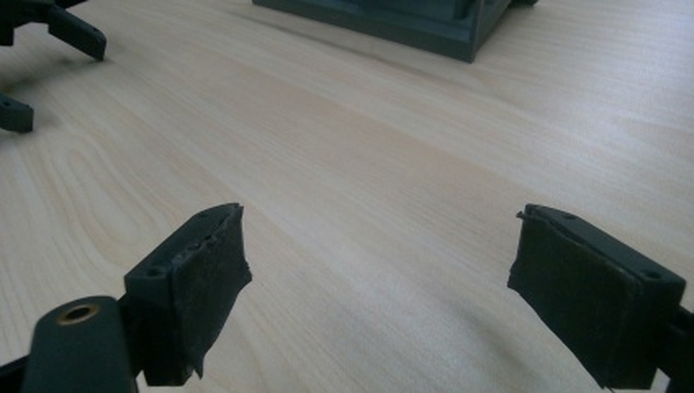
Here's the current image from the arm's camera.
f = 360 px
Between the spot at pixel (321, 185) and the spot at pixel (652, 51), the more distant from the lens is the spot at pixel (652, 51).
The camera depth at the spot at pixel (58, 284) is 15.8cm.
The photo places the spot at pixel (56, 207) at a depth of 19.3cm.
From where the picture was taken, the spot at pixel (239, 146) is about 20.3cm away.
